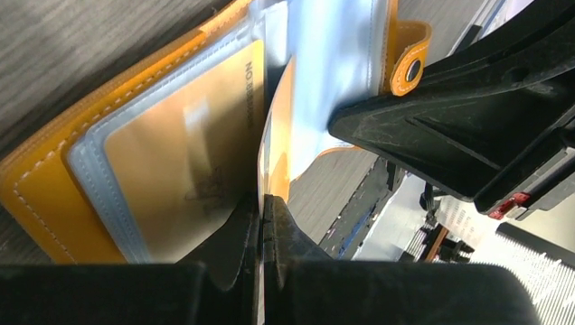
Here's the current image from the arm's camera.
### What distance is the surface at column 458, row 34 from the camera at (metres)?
0.387 meters

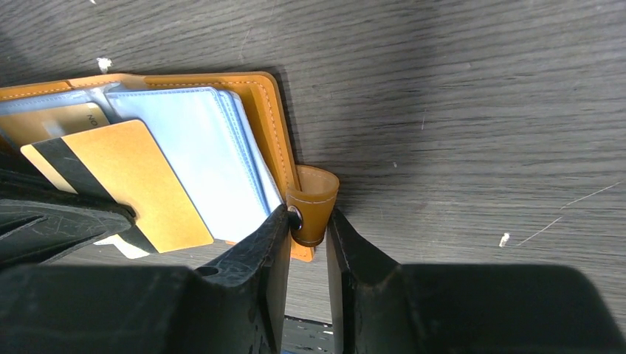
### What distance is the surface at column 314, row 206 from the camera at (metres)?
0.121 meters

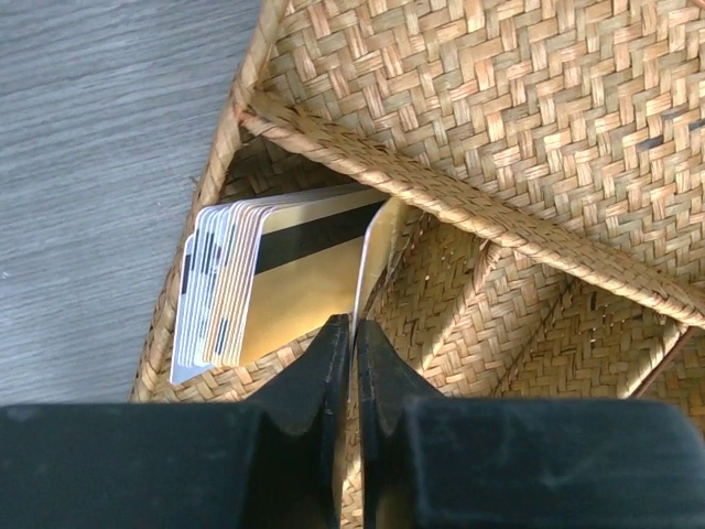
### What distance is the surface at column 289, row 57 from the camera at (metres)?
0.167 meters

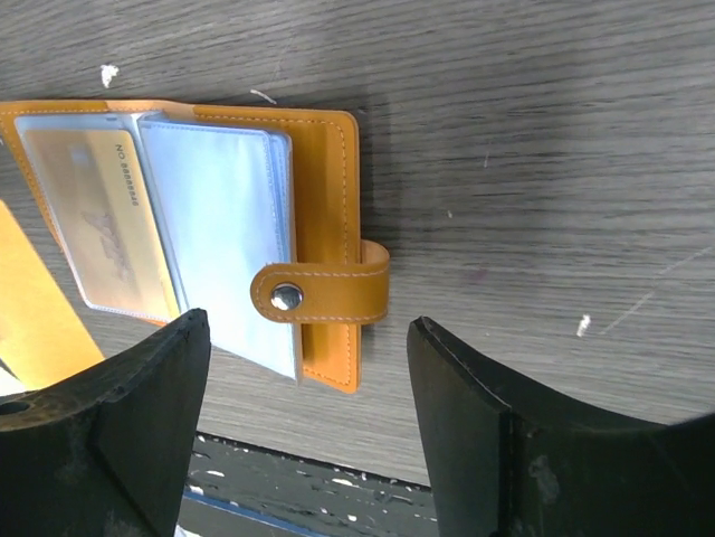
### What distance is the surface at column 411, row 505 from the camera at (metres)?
0.233 meters

